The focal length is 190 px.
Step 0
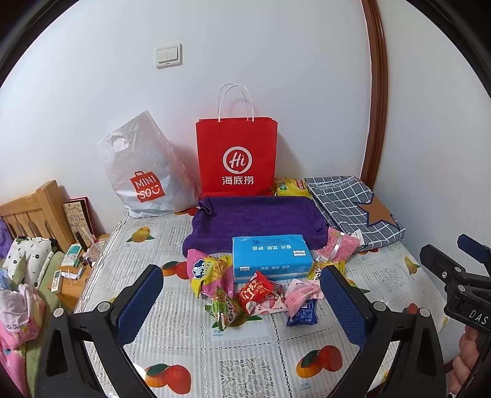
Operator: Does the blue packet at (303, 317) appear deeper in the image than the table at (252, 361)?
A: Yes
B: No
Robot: A
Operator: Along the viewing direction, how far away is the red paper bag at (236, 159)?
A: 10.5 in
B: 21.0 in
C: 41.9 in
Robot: B
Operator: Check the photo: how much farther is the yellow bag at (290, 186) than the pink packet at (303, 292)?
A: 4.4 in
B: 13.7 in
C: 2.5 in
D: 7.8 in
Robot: B
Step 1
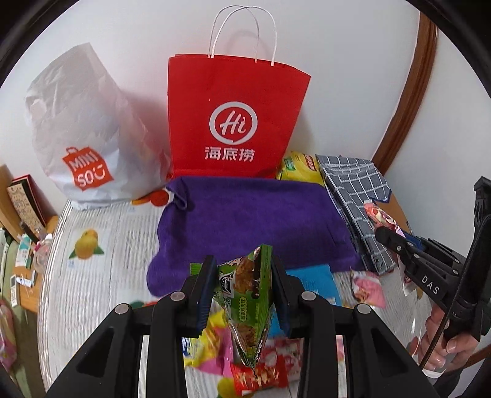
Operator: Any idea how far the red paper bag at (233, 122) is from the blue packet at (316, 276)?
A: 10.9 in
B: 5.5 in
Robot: A
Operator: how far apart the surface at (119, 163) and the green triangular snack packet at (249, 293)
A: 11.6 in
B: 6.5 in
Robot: A
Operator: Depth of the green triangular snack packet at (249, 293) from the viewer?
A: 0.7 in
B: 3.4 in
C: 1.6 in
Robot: B
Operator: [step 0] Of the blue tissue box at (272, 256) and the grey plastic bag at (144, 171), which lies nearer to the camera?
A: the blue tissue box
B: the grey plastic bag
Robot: A
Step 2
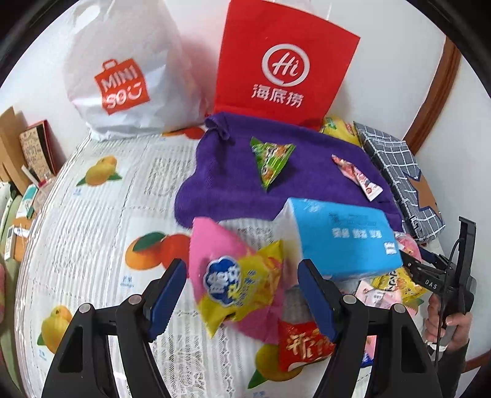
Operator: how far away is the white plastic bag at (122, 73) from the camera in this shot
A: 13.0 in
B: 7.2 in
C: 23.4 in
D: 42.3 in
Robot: B
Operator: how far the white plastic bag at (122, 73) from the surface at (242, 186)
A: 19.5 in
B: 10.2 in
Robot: B
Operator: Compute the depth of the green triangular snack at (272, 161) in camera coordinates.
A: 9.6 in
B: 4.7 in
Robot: A
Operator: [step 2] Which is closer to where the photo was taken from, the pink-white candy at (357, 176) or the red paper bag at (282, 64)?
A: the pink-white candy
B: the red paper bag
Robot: B
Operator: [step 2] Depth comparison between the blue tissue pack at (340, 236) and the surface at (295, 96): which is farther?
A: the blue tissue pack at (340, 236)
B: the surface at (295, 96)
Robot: B
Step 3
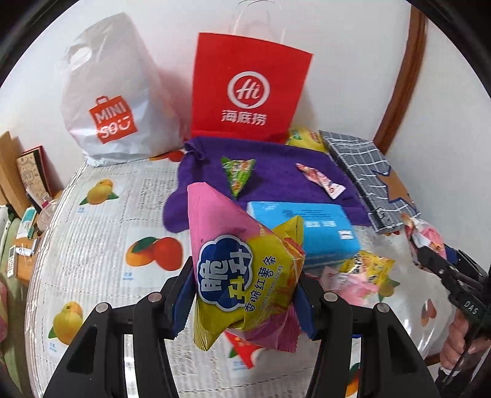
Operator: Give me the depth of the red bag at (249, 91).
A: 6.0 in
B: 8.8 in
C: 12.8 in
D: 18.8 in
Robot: C
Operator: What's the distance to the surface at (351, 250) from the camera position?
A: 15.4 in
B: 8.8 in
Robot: B
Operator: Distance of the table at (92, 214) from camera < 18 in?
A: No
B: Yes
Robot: B
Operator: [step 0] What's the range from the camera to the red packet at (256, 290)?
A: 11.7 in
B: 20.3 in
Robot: A
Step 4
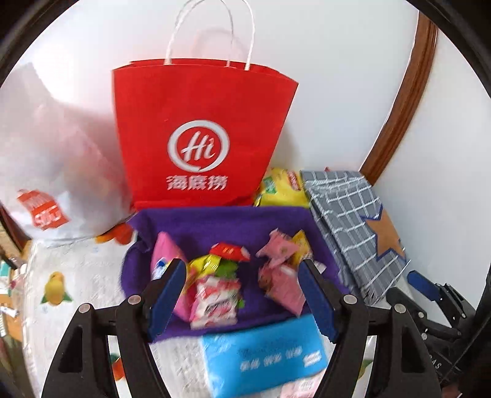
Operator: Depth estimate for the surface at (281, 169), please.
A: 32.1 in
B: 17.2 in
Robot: B
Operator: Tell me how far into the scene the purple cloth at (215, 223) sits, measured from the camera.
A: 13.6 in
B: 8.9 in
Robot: A
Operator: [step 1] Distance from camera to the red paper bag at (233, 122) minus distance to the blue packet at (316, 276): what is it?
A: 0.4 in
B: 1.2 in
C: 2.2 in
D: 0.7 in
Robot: C
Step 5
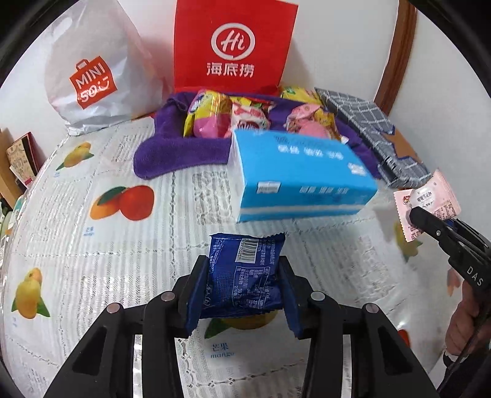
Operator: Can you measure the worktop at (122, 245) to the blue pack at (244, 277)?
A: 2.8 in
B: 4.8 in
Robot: B
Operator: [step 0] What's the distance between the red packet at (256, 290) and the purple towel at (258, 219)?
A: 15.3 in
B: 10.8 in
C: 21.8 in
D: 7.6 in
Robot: B
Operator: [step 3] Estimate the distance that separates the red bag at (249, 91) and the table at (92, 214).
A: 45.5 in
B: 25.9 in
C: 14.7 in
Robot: C
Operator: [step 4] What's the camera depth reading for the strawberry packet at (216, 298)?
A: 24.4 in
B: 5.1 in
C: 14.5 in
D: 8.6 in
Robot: D
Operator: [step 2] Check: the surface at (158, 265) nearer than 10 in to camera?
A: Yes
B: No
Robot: A
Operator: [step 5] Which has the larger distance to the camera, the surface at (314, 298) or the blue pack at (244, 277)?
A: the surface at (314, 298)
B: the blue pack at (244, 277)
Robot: B
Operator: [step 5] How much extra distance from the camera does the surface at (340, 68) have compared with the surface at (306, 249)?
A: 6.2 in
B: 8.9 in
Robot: B
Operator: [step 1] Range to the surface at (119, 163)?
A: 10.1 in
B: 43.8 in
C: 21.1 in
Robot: A
